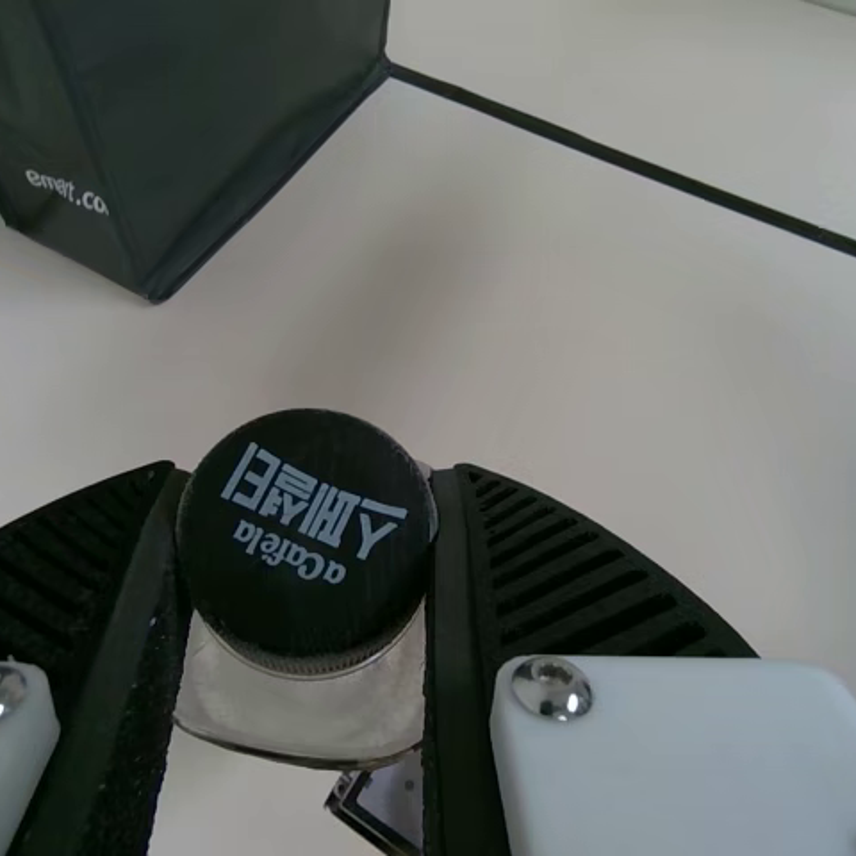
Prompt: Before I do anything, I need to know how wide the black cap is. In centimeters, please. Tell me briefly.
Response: Roughly 3.8 centimeters.

